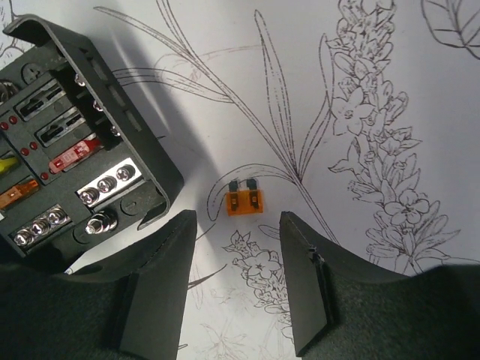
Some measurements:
(1) Straight-line distance, gripper fingertips to the fuse box at pixel [87, 172]? Measure in centimetres. Number only.
Solution: 6.9
(2) Straight-line distance, gripper fingertips to the small orange fuse at pixel [242, 202]? Measure in centimetres. Number only.
Solution: 1.1
(3) Straight-line distance, gripper fingertips to the yellow fuse at pixel [7, 163]? Measure in centimetres. Number only.
Solution: 10.0
